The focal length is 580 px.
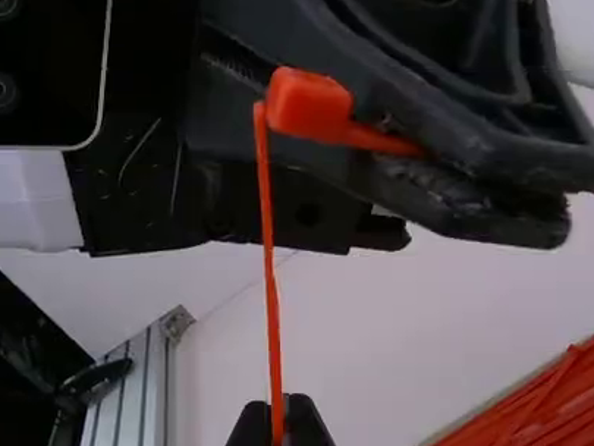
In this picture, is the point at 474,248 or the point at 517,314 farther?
the point at 474,248

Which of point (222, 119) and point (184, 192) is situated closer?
point (222, 119)

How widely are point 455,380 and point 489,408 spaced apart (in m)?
0.048

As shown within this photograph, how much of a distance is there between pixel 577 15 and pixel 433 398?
0.508 m

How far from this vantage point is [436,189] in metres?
0.059

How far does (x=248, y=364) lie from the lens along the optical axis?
2.291 ft

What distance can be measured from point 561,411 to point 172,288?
1.803ft

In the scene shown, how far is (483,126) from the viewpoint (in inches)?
2.27

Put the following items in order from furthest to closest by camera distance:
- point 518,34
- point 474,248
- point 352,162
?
point 474,248, point 518,34, point 352,162

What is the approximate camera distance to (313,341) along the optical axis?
665 millimetres

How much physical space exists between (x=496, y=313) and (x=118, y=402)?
478 millimetres

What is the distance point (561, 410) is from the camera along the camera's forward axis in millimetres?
430

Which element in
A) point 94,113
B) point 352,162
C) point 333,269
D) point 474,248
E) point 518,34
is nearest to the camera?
point 352,162

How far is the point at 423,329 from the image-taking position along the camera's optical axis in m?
0.582

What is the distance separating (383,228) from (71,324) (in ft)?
2.509

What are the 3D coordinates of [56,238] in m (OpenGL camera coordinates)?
(-0.091, -0.006, -0.215)

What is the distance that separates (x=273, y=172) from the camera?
0.469 ft

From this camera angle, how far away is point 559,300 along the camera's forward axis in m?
0.515

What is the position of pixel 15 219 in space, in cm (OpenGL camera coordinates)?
(-10.6, 0.1, -21.3)

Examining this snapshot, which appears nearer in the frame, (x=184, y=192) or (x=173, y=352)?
(x=184, y=192)

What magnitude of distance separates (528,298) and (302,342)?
258 mm

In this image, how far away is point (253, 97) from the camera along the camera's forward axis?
95 millimetres

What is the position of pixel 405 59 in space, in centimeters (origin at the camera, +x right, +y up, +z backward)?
(1.3, 2.0, -7.2)
